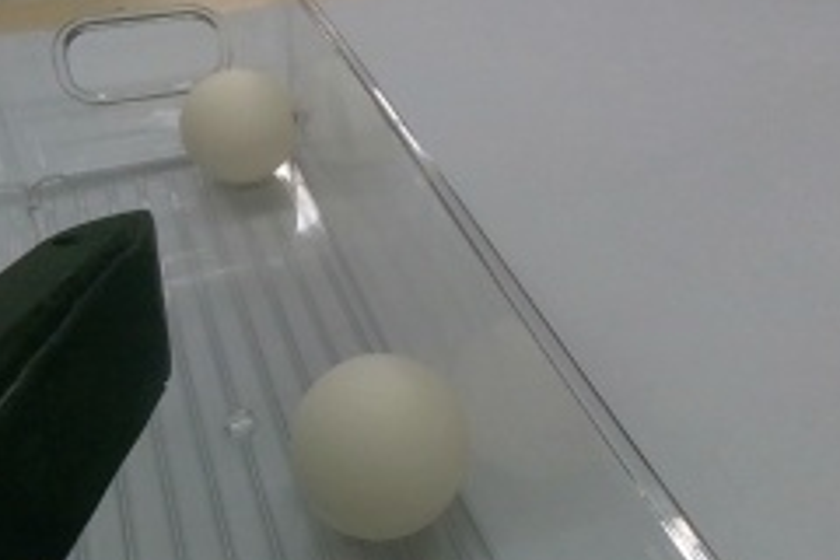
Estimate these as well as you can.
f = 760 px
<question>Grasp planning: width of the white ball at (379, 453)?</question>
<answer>around 3.7 centimeters</answer>
